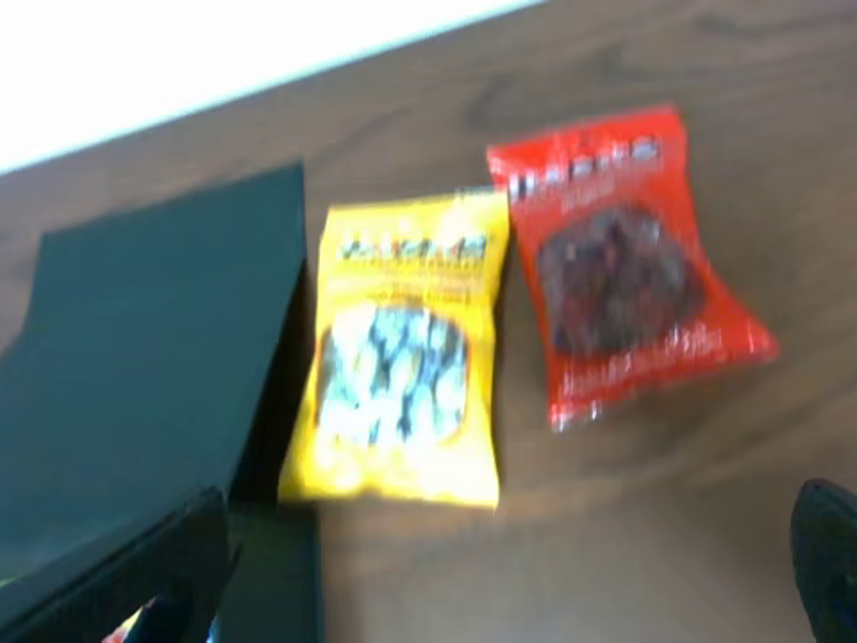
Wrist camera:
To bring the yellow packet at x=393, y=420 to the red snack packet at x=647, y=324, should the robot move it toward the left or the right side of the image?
right
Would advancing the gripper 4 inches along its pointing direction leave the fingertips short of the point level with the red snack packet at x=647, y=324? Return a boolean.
true
